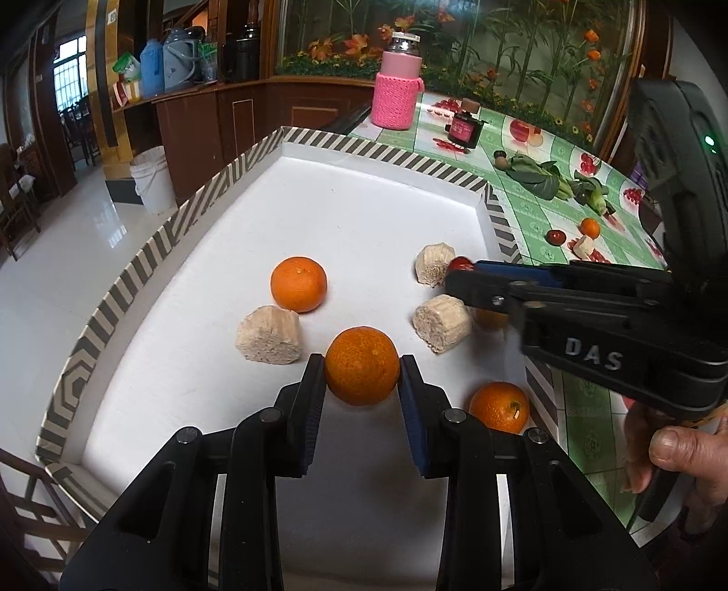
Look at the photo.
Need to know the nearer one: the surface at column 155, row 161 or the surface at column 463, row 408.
surface at column 463, row 408
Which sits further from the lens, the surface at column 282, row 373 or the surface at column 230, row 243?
surface at column 230, row 243
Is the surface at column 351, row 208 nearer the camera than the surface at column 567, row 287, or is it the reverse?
surface at column 567, row 287
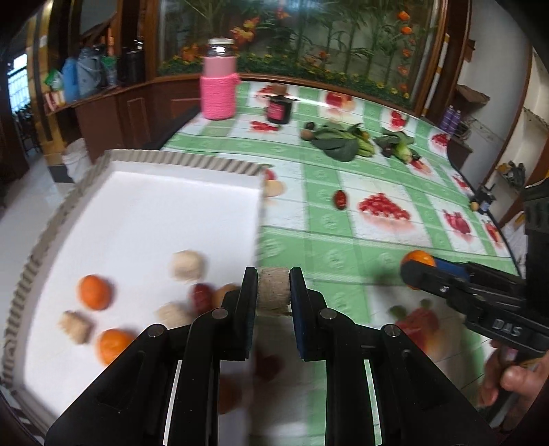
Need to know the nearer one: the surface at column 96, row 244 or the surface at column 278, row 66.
surface at column 96, row 244
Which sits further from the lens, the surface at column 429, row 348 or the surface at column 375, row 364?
surface at column 429, row 348
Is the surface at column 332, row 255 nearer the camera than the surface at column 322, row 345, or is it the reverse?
surface at column 322, row 345
